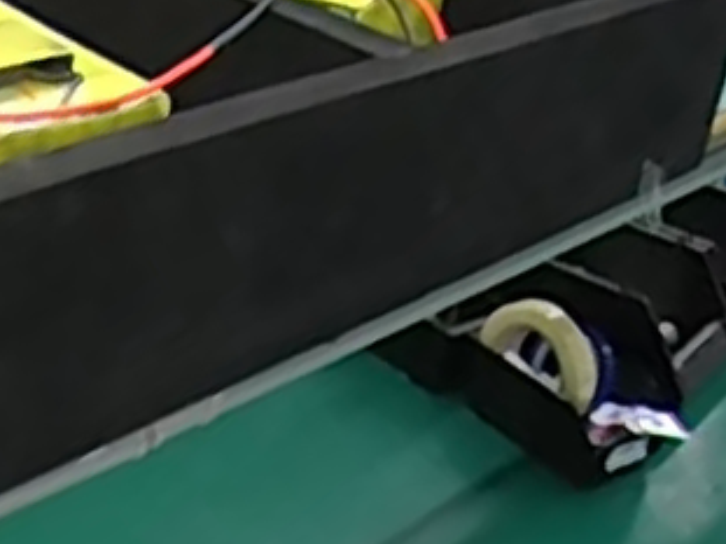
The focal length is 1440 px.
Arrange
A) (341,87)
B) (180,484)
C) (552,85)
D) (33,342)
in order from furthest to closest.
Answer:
(180,484)
(552,85)
(341,87)
(33,342)

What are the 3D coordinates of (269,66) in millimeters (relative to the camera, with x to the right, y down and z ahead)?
(-40, -89, 619)

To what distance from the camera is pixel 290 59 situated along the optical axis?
614 millimetres

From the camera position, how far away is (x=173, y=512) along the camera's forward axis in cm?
122.2

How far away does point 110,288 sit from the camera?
1.571ft

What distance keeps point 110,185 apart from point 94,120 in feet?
0.362

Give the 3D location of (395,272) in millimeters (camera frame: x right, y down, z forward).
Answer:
(14, 0, 621)

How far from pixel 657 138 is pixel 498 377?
638 mm

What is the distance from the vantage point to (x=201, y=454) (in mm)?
1291

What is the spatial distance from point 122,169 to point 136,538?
0.776m

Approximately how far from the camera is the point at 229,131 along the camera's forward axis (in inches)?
19.18

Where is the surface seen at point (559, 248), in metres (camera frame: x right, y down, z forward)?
(0.202, -0.025, 1.517)

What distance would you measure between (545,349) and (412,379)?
150 mm

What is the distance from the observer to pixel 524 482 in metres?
1.379

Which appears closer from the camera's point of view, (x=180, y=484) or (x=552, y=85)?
(x=552, y=85)

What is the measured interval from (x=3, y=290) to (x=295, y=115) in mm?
130

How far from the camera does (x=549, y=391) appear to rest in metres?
1.372

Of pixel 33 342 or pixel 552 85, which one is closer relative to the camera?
pixel 33 342

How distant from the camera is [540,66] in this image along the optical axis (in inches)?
25.11

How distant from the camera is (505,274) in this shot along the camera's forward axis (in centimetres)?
149.4

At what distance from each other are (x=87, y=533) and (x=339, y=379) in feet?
1.163

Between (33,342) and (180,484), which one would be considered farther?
(180,484)

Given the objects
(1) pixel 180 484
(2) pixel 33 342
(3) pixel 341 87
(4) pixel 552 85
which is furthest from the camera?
(1) pixel 180 484
